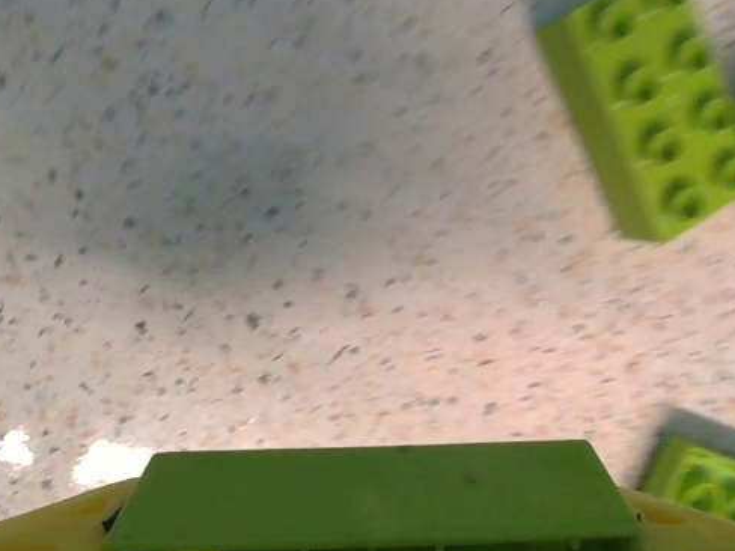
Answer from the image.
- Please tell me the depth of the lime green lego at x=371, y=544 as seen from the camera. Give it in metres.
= 0.070
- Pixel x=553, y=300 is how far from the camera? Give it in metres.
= 0.169
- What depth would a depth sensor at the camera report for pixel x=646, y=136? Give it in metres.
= 0.145
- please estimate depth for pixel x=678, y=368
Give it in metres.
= 0.181
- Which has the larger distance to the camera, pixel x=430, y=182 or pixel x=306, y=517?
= pixel x=430, y=182
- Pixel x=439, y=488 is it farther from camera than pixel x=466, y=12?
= no
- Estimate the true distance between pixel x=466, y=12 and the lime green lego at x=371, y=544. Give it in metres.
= 0.132
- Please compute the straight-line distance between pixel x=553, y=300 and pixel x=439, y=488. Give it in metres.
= 0.104
